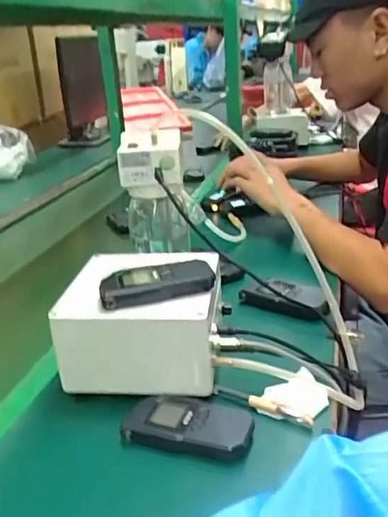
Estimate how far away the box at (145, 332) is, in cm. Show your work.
Edge pixels: (48, 313), (219, 313)
Physical size ≈ 19.2 cm
Size in the image = 219 - 48 = 171 px
Focal length ≈ 520 px
Distance from the camera = focal length · physical size / size in the image = 520 · 19.2 / 171 = 58.4 cm
